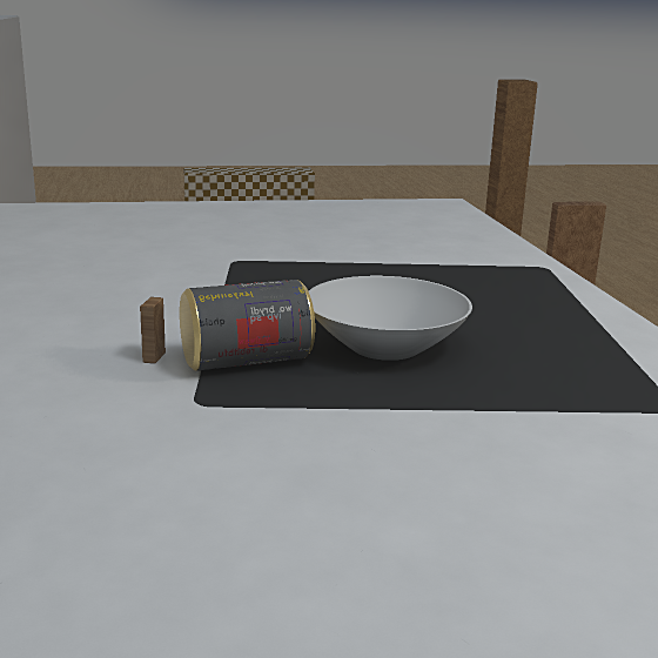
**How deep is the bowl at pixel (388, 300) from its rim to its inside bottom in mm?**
43

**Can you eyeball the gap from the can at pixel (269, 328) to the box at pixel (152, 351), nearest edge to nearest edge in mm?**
15

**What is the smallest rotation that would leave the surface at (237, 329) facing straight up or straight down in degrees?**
75

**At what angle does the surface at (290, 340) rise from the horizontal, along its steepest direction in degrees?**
82

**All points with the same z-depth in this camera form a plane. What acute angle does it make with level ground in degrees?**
69

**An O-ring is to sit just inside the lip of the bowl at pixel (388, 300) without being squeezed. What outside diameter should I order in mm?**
155

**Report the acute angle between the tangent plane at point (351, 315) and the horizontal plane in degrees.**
42

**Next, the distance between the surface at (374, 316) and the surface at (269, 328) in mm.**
162

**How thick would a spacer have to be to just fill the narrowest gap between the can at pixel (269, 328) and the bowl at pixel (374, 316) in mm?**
5

